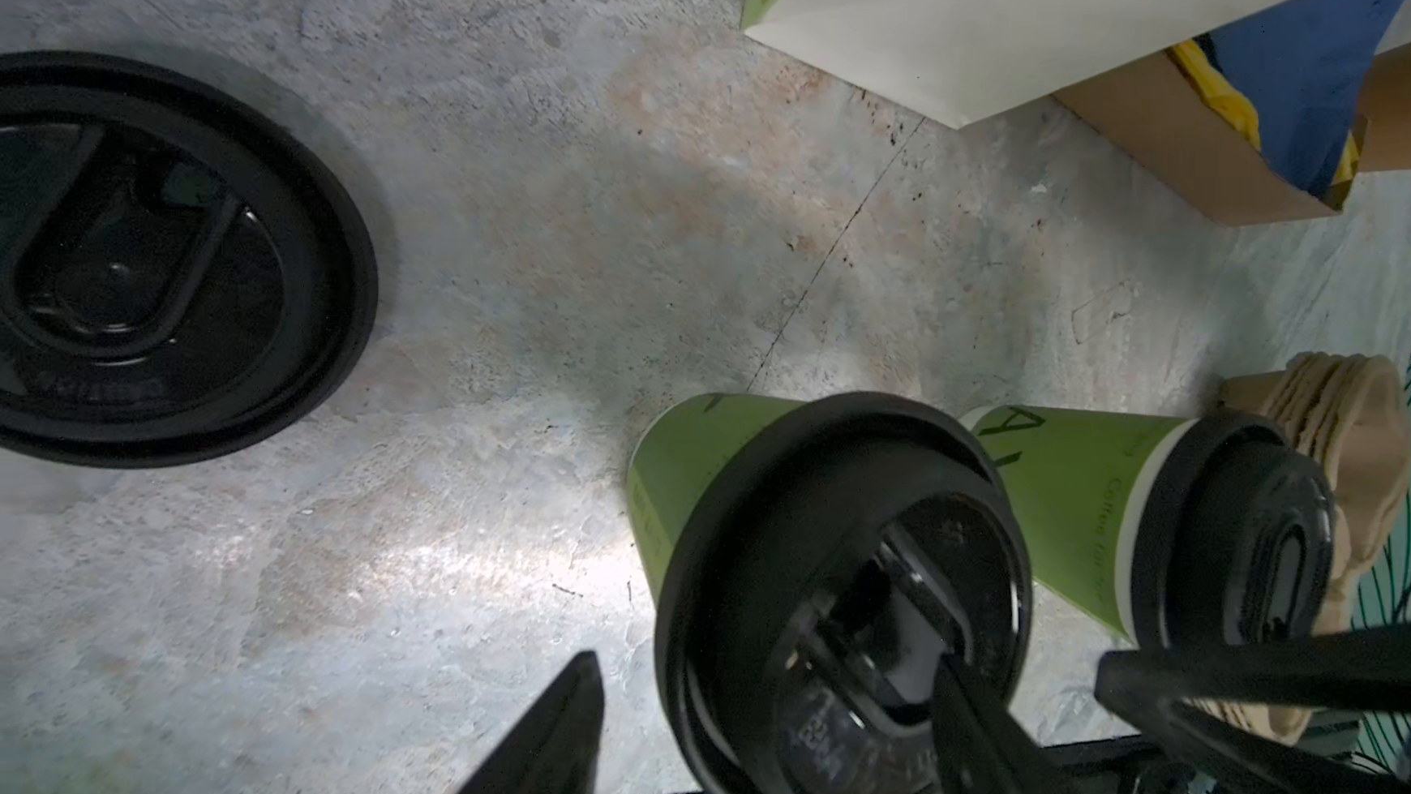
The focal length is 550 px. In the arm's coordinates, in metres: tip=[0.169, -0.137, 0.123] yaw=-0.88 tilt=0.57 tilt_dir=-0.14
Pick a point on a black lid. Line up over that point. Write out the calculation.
Black lid: pixel (191, 276)
Where the gripper would land: (761, 682)
Error right in the image ≈ -0.100 m
Error up in the image ≈ 0.067 m
Image right, in the arm's axes = (cos(yaw), sin(yaw)) = (cos(-0.88), sin(-0.88)) = (0.637, -0.771)
Image up, in the arm's axes = (-sin(yaw), cos(yaw)) = (0.771, 0.637)
Move = error right · image right + error up · image up = -0.100 · (0.637, -0.771) + 0.067 · (0.771, 0.637) = (-0.012, 0.120) m
Target = tip + move = (0.169, -0.137) + (-0.012, 0.120) = (0.157, -0.017) m
Length of the move = √((-0.012)² + 0.120²) = 0.121 m
Lined up already (within 0.02 m)? 0.121 ≥ 0.02, so no
